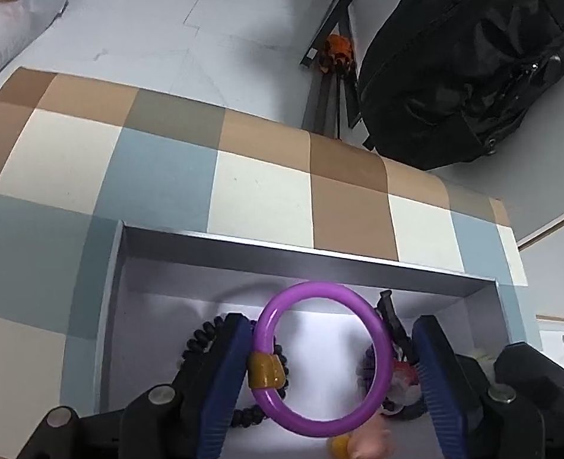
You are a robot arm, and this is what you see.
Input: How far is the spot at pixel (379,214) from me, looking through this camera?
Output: About 25.2 centimeters
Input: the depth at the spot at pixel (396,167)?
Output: About 28.3 centimeters
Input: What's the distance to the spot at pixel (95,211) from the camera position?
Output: About 17.6 centimeters
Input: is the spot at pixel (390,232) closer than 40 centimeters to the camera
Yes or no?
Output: Yes
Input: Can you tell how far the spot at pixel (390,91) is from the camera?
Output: About 47.1 centimeters
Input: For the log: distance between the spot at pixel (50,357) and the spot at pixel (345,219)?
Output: About 19.2 centimeters
